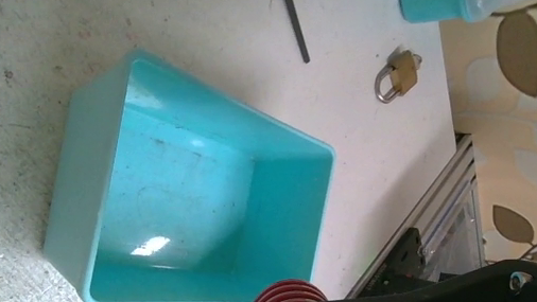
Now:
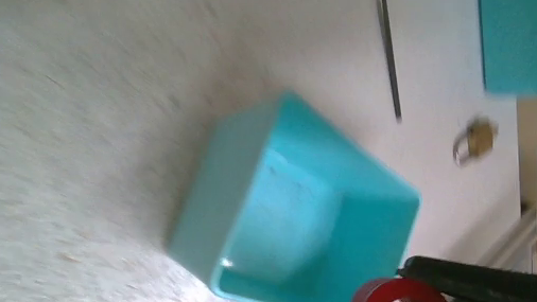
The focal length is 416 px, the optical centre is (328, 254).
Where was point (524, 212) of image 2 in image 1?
[460, 143]
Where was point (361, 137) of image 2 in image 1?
[264, 89]
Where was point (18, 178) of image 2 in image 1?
out of view
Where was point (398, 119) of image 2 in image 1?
[306, 61]
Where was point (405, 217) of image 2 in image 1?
[320, 176]
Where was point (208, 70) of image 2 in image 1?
[47, 30]
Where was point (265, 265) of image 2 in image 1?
[174, 249]
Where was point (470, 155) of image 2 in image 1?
[395, 92]
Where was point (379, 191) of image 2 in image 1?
[288, 150]
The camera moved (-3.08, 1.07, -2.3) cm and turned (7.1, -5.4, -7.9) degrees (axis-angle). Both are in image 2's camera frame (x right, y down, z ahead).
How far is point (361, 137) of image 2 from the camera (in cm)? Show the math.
In image 1: (264, 89)
Lens distortion: small
Without the rotation = (264, 89) rotated by (-7.1, 5.4, 7.9) degrees = (324, 143)
Shift in x = 324 - 361 = -37 px
Pixels from centre = 324 - 328 = -4 px
Depth = (focal length * move right - pixels from centre * move ahead) / shift = (416 * (-3.08) - (-4) * (-2.3)) / (-37) = (-1281.28 - 9.2) / (-37) = -1290.48 / (-37) = 34.9 cm
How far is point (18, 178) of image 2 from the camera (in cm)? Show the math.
In image 1: out of view, so can't triangulate
Depth by eye: about 19.3 cm
